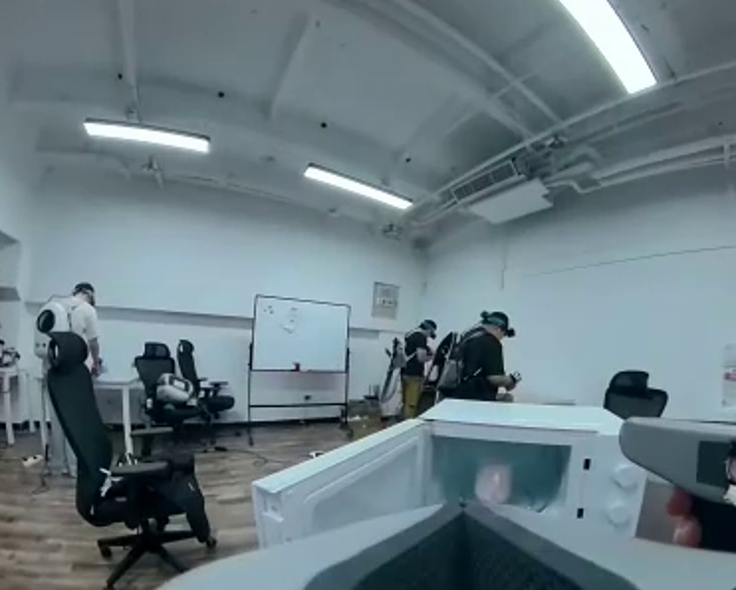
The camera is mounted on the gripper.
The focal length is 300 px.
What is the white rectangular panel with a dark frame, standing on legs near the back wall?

It is a whiteboard on a stand.

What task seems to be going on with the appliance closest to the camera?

Something seems to be getting put into or taken out of it while its door is open.

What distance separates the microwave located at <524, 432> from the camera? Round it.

44 cm

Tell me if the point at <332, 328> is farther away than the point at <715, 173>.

yes

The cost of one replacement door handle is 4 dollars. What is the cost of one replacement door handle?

One replacement door handle costs 4 dollars.

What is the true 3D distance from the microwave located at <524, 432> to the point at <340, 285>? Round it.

416 cm

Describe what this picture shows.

A wide-angle view of a white-walled room with an open white microwave in front, black office chairs, a whiteboard, and several people wearing headgear and backpacks.

